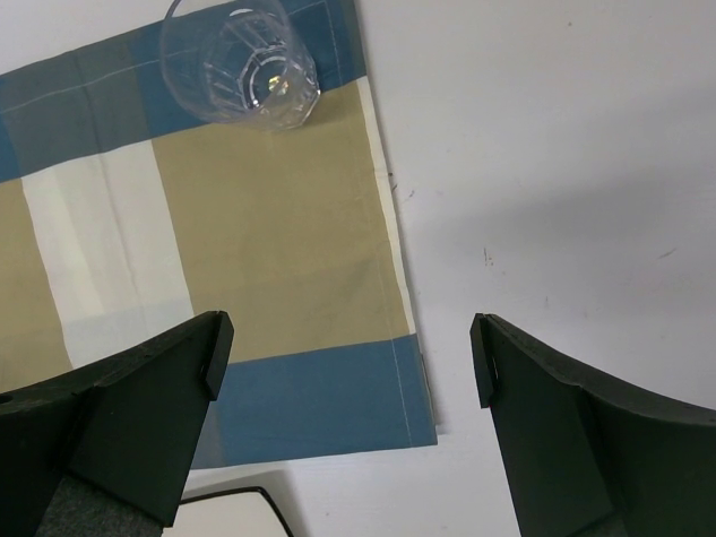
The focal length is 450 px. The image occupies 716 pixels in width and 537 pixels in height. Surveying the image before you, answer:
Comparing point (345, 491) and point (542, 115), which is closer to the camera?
point (542, 115)

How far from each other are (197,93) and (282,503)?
1.142ft

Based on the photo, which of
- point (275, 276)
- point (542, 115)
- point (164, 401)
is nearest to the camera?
point (164, 401)

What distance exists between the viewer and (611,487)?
0.068 meters

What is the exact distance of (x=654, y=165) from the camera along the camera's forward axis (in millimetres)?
297

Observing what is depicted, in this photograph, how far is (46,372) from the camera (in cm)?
41.7

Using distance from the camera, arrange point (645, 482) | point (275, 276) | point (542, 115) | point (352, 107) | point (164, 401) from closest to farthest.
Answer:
point (645, 482), point (164, 401), point (542, 115), point (352, 107), point (275, 276)

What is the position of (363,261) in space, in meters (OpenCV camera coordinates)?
(0.004, -0.005, 0.343)

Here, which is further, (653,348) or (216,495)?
(216,495)

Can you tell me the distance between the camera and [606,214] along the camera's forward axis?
0.307 meters

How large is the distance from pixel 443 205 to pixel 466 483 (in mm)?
223

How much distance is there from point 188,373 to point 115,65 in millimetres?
345

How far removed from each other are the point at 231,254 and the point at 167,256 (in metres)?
0.058

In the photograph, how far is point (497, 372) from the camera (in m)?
0.129

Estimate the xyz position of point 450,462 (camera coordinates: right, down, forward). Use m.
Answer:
(0.074, 0.156, 0.354)

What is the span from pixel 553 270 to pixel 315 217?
0.182 meters

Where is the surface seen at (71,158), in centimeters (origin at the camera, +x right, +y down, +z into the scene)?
(-24.7, -9.5, 38.3)

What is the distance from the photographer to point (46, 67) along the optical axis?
37.7cm

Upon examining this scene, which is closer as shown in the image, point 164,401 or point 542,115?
point 164,401

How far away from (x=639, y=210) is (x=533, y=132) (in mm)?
92

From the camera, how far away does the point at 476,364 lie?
0.146 m

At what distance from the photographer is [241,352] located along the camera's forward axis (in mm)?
373

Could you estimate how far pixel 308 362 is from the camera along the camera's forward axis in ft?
1.186
